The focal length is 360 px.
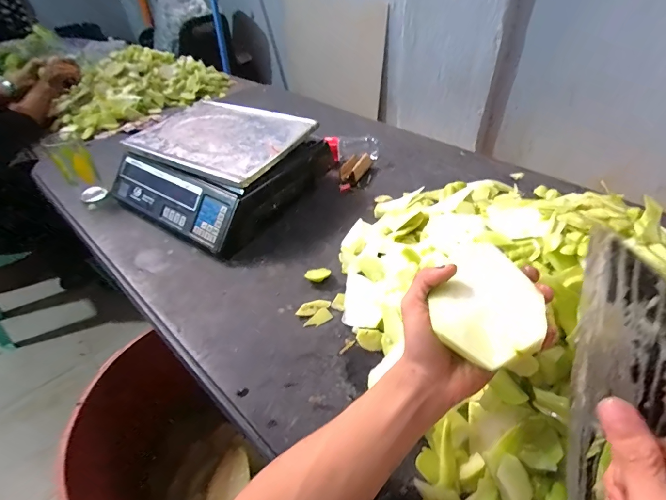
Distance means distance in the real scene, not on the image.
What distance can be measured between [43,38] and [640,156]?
299.2 cm

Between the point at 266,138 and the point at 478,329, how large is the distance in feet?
1.804

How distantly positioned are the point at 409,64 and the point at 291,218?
3.640 feet

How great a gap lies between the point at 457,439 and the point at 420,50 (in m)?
1.410

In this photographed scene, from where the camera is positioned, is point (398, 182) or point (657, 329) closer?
point (657, 329)

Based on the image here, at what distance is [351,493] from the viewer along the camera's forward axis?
296 mm

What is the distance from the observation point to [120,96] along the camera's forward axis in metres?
1.204

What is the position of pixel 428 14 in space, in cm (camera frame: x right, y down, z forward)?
(34.8, -85.2, 128.2)

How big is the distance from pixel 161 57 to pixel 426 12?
0.963 metres

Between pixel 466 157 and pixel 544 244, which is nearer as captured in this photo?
pixel 544 244

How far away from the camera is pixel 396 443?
0.298 metres

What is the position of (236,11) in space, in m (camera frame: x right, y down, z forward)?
(-0.582, -1.440, 2.184)

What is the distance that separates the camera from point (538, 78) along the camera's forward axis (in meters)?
1.272

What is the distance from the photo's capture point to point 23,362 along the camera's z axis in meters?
1.399

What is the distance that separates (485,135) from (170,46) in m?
1.737

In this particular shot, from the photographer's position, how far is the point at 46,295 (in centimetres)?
161.9

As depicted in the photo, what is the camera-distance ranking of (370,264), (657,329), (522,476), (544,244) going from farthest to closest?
(370,264)
(544,244)
(522,476)
(657,329)

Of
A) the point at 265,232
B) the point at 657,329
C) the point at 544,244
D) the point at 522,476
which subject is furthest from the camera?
the point at 265,232

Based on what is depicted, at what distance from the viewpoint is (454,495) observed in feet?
1.088

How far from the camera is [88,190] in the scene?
0.787 m

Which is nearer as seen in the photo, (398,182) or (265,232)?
(265,232)

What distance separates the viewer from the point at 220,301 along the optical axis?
1.744ft

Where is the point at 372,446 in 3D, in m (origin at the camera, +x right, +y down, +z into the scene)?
(0.033, 0.163, 0.297)
